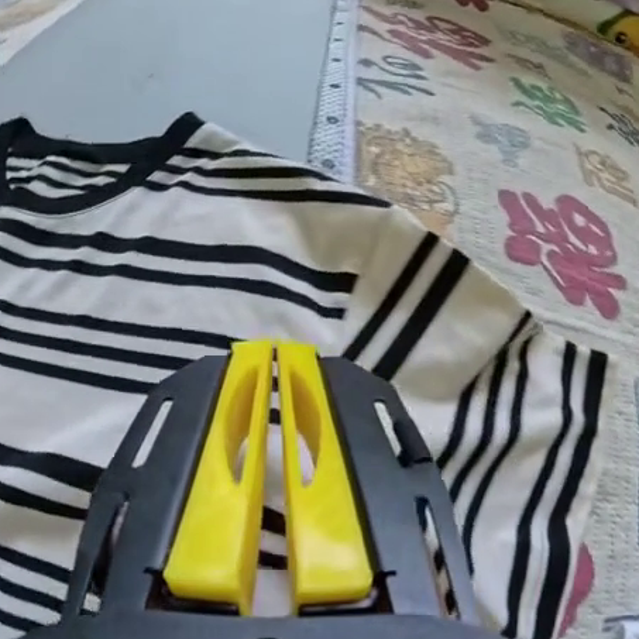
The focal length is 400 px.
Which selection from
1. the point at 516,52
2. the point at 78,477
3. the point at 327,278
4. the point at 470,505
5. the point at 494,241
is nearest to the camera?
the point at 78,477

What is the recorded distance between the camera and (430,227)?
33.8 cm

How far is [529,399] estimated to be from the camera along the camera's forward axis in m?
0.271

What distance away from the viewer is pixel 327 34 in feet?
1.647

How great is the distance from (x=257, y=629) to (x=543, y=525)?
26.2cm

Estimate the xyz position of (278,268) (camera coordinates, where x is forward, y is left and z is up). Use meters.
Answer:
(0.273, 0.028, 0.035)

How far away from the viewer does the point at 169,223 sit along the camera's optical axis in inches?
10.98

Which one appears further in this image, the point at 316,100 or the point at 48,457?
the point at 316,100

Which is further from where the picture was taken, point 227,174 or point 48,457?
point 227,174

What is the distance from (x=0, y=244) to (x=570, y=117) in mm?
709

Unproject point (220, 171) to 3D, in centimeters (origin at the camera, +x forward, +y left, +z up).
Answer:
(30.3, 7.7, 12.0)

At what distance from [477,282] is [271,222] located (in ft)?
0.510

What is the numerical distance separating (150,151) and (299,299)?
196mm

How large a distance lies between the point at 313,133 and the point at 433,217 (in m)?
0.142

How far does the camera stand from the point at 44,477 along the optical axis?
0.184 m

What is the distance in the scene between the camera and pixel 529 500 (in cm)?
23.5

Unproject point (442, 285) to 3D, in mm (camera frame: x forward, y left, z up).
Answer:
(275, -87, 24)

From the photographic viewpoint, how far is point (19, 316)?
0.230 meters

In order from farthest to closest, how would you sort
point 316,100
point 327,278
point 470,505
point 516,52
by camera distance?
1. point 516,52
2. point 316,100
3. point 327,278
4. point 470,505

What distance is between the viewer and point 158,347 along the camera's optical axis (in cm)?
23.3

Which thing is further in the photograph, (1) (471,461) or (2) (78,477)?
(1) (471,461)

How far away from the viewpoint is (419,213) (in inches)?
13.55

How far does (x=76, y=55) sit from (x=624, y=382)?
2.500 feet
